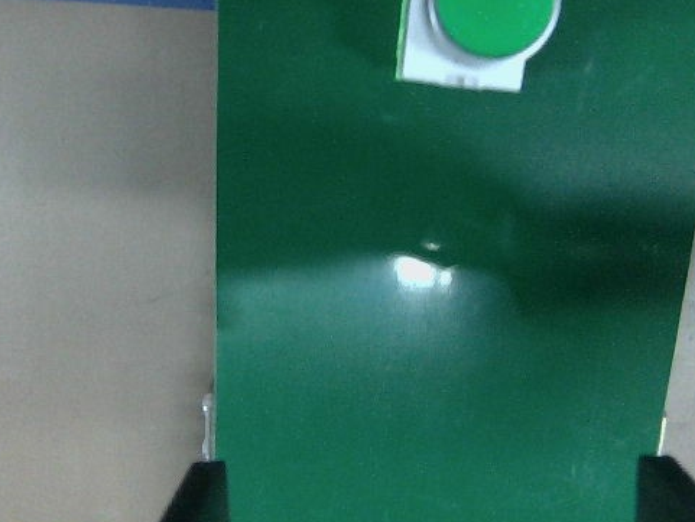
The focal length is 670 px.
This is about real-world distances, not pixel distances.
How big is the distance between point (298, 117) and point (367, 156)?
24mm

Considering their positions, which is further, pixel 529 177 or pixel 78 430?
pixel 78 430

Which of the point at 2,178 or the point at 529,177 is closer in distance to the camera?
the point at 529,177

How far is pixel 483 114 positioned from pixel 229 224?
0.08 metres

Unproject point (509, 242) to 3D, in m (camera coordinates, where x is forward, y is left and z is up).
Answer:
(0.206, -0.050, 0.006)

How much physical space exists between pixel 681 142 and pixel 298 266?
12.3cm

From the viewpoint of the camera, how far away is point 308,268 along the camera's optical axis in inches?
8.25

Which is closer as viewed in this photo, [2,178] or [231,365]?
[231,365]

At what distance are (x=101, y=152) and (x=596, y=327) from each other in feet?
0.65

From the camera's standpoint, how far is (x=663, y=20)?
187 mm

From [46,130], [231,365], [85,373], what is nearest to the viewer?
[231,365]

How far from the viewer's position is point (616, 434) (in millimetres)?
222

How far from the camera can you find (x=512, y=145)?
199mm

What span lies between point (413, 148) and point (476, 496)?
120 mm

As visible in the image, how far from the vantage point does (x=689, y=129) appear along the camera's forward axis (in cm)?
19.5

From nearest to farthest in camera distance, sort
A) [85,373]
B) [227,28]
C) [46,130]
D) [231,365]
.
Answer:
[227,28]
[231,365]
[46,130]
[85,373]

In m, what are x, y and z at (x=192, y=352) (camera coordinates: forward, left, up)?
(0.293, 0.066, -0.039)

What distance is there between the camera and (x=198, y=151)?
0.27 metres

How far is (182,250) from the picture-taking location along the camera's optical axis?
0.28 meters

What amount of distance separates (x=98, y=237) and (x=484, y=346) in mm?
164

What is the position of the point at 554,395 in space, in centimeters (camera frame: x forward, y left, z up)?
(21.9, -6.8, -4.4)

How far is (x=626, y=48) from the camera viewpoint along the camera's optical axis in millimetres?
190

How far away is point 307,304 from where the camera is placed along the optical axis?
21.3cm
